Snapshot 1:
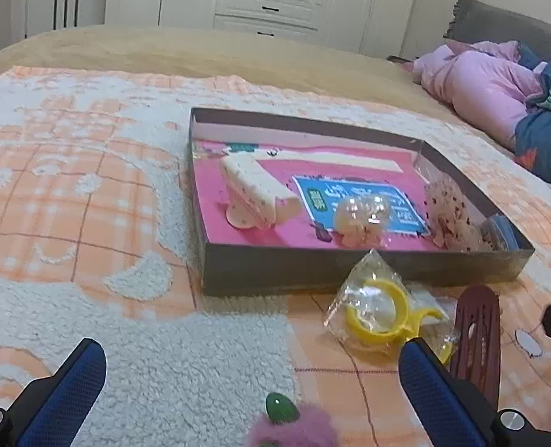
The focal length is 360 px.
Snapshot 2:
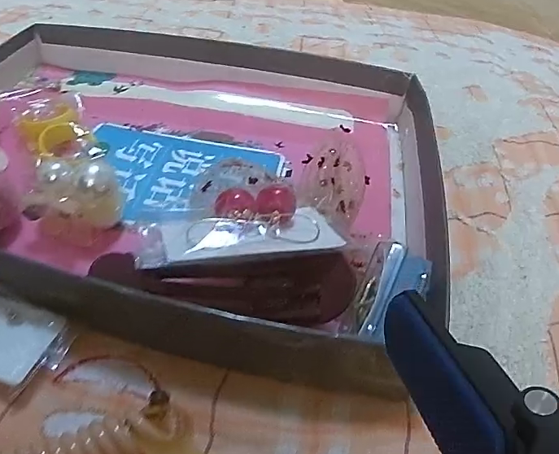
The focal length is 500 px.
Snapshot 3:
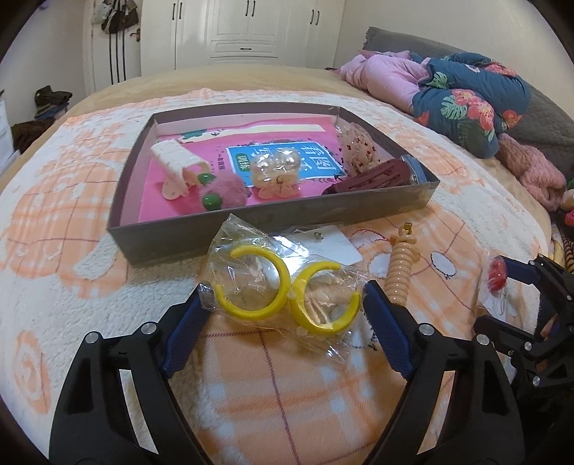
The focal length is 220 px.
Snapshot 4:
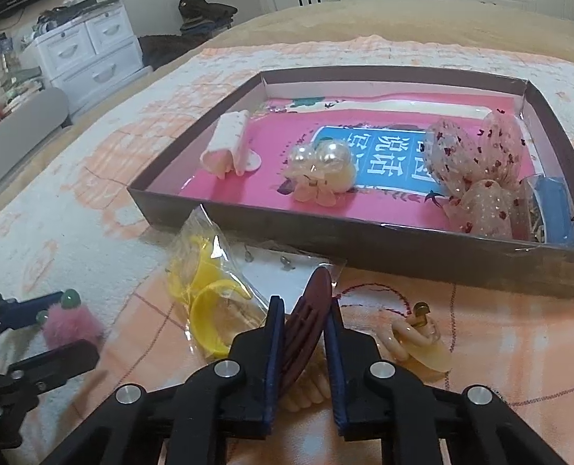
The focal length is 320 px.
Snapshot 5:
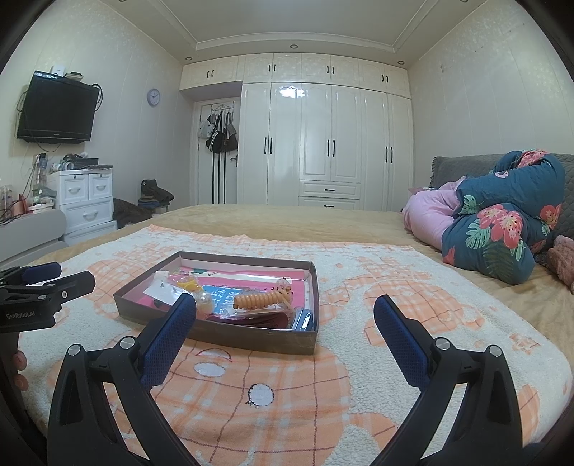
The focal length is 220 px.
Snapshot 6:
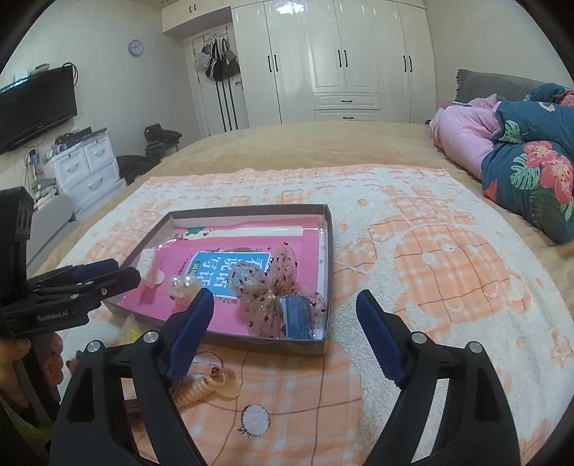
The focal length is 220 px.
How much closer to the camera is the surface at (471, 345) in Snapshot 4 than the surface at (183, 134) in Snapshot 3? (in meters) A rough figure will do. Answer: 0.14 metres
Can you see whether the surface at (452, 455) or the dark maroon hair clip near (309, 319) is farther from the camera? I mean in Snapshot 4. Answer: the dark maroon hair clip near (309, 319)
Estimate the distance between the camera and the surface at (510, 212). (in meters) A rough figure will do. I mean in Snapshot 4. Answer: around 0.13 metres
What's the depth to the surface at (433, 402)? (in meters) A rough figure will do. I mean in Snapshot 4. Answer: around 0.06 metres
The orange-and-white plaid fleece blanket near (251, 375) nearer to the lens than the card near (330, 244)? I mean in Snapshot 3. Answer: yes
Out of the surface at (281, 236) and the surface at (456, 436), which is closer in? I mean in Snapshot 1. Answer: the surface at (456, 436)
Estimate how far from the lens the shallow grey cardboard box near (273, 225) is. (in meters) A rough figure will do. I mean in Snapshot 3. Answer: around 0.14 metres
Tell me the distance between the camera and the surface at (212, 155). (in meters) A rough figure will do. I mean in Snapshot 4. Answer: around 0.22 metres
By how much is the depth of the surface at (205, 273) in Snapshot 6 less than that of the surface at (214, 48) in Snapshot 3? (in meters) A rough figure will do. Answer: 1.42 metres
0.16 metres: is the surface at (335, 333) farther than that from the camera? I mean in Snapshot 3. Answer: no
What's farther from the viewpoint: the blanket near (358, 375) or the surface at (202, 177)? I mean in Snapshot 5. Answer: the surface at (202, 177)
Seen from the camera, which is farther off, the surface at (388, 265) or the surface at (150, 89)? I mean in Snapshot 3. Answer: the surface at (150, 89)
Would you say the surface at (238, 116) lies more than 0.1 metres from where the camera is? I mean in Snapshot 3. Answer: yes
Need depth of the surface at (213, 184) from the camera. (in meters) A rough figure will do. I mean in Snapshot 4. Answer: around 0.26 metres
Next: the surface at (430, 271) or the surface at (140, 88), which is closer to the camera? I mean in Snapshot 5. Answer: the surface at (430, 271)
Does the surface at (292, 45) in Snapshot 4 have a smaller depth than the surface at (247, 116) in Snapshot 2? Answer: no
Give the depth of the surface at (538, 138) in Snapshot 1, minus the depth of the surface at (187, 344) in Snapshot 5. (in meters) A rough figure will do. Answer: 0.43 metres
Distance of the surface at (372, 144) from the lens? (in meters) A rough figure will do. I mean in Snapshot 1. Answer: around 0.43 metres
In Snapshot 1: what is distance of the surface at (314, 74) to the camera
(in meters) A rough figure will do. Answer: around 0.89 metres
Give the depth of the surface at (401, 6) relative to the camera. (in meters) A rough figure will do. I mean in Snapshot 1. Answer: around 2.48 metres
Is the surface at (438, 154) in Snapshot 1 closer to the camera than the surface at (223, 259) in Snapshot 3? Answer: no
